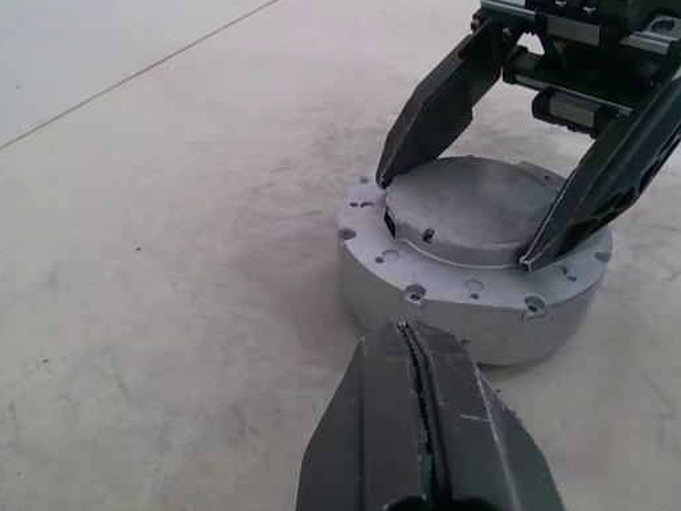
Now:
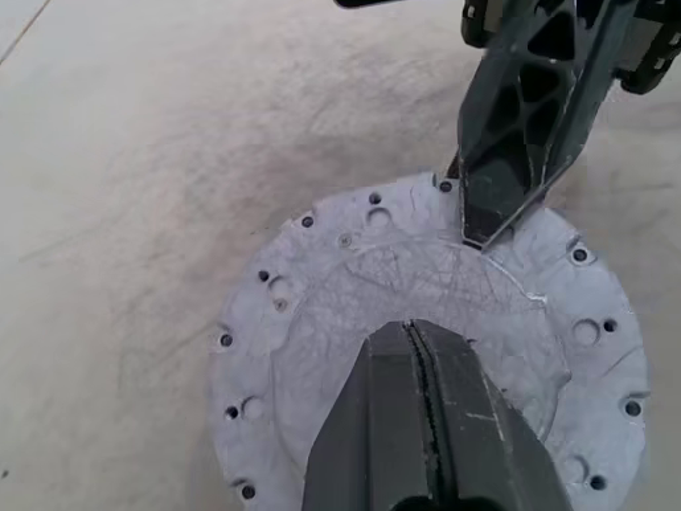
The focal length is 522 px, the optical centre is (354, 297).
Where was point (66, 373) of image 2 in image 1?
[195, 214]
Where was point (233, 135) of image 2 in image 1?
[364, 123]
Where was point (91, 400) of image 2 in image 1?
[209, 232]
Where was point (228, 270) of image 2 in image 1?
[335, 191]
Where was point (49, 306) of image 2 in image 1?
[195, 177]
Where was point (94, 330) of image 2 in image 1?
[224, 197]
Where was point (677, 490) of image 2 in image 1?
[636, 396]
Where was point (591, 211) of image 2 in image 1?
[625, 234]
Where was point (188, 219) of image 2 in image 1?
[315, 158]
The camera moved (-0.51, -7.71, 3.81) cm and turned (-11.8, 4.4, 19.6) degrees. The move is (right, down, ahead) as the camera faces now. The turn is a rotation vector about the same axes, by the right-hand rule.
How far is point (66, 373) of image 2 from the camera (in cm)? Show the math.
Match in image 1: (195, 214)
Lens distortion: small
Corrected for the turn = (195, 214) rotated by (11.8, -4.4, -19.6) degrees = (103, 168)
Parallax in y = 168 - 373 = -205 px
Pixels from centre = 168 - 297 = -129 px
Depth = (focal length × move down - pixels from centre × move ahead) / parallax = (522 × (-7.71) - (-129) × 3.81) / (-205) = (-4024.62 - (-491.49)) / (-205) = -3533.13 / (-205) = 17.2 cm
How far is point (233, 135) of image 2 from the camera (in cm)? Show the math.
Match in image 1: (364, 123)
Lens distortion: small
Corrected for the turn = (364, 123) rotated by (11.8, -4.4, -19.6) degrees = (239, 8)
Parallax in y = 8 - 135 = -127 px
Pixels from centre = 8 - 297 = -289 px
Depth = (focal length × move down - pixels from centre × move ahead) / parallax = (522 × (-7.71) - (-289) × 3.81) / (-127) = (-4024.62 - (-1101.09)) / (-127) = -2923.53 / (-127) = 23.0 cm
